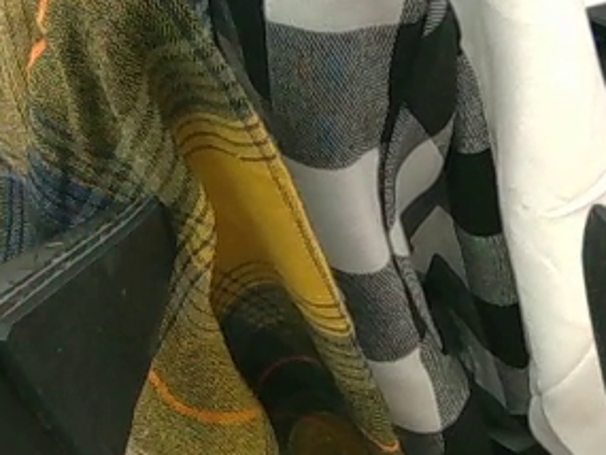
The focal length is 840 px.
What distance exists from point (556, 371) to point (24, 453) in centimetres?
20.4

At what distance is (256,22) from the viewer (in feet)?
0.656

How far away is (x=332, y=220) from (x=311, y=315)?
0.047 meters

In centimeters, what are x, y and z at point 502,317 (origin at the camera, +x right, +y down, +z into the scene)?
(7.1, 3.2, 29.4)

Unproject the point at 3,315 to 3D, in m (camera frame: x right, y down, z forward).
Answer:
(-0.033, 0.009, 0.097)

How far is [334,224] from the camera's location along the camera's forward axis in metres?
0.220

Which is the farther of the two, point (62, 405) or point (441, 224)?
point (441, 224)

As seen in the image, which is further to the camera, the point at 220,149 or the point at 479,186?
the point at 479,186

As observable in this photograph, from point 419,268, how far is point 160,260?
0.184 m

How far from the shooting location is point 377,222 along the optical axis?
0.229 meters

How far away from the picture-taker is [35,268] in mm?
112

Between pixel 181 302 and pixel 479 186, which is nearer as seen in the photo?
pixel 181 302

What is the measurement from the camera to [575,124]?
0.227 metres

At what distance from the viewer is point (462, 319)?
12.52 inches

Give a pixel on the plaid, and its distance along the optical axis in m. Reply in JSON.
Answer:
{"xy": [28, 96], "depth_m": 0.145}

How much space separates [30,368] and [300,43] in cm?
11.0

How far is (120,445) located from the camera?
0.437ft

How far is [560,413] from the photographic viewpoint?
28.1 centimetres
